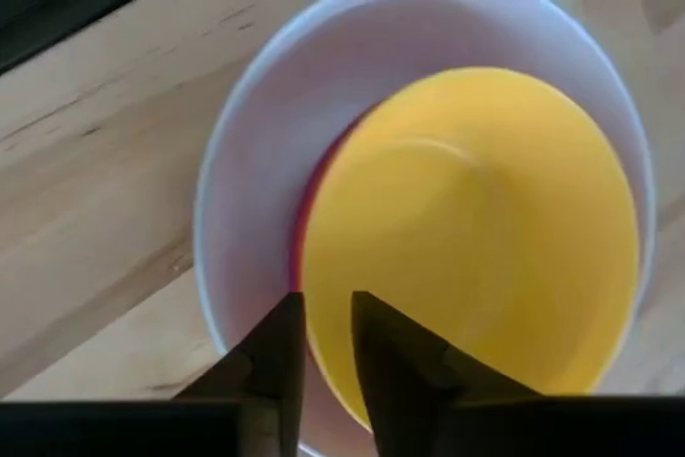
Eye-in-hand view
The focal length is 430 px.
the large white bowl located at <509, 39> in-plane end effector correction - Right: 2.6 inches and up: 2.7 inches
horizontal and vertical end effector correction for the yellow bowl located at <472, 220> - Right: 2.3 inches and up: 0.1 inches
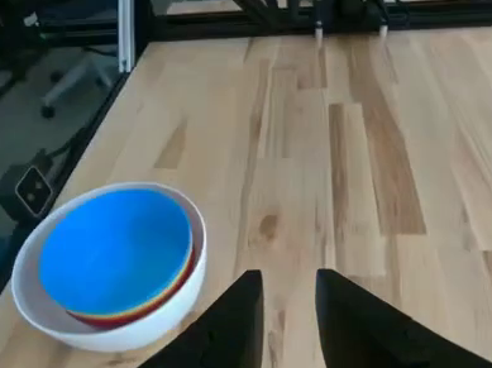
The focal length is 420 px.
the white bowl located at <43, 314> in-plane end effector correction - Left: 6.7 inches and down: 4.9 inches
